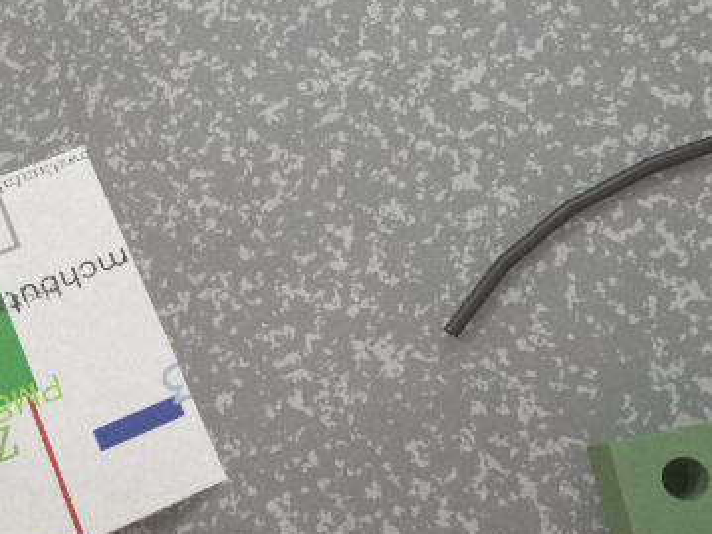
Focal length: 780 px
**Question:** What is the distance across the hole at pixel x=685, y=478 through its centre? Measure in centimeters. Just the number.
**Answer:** 1

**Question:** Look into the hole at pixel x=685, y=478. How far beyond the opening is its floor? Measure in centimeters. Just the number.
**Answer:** 2

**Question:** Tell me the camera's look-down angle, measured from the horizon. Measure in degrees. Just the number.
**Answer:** 74

